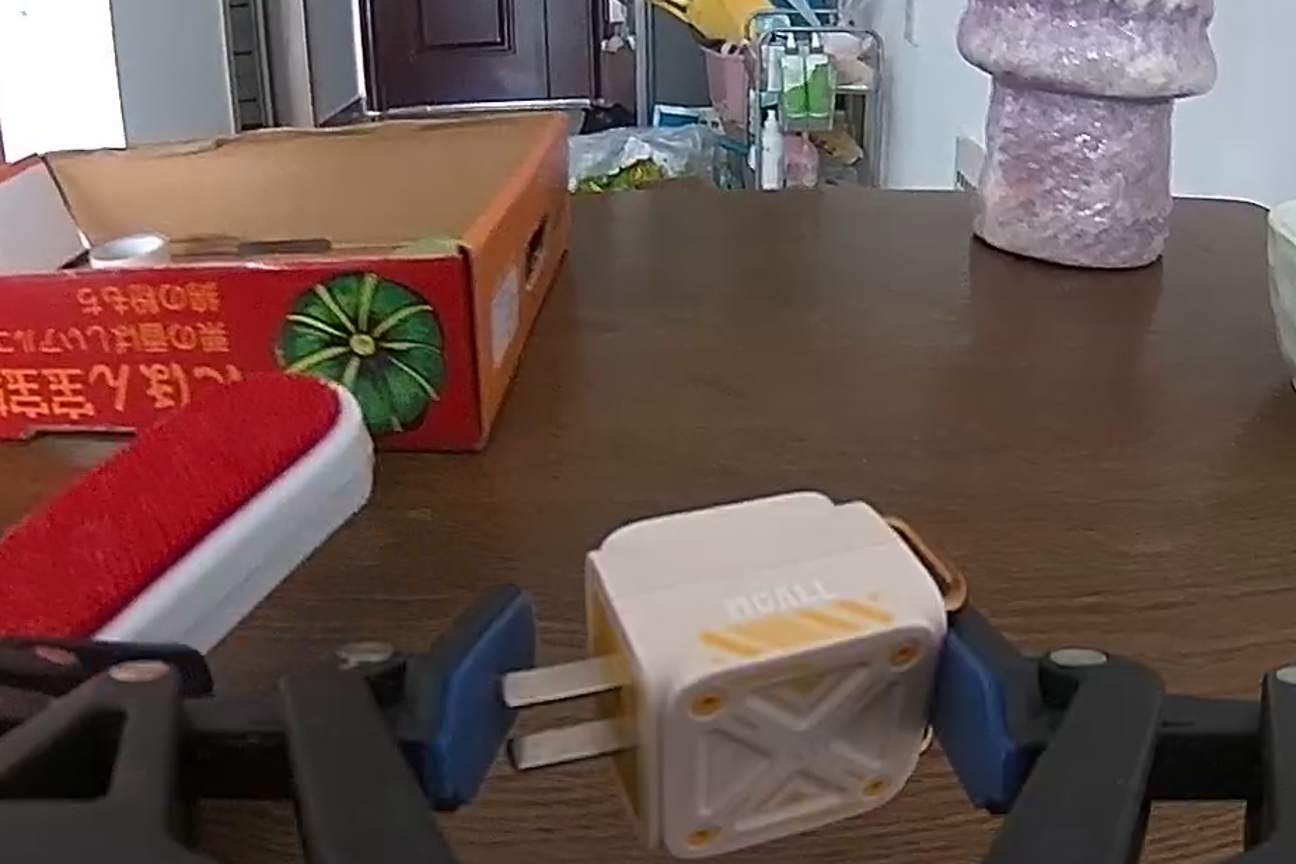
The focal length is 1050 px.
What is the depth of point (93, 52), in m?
2.388
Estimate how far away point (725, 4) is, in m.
2.500
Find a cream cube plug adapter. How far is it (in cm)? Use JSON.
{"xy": [768, 665], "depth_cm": 11.2}
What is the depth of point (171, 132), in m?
2.840
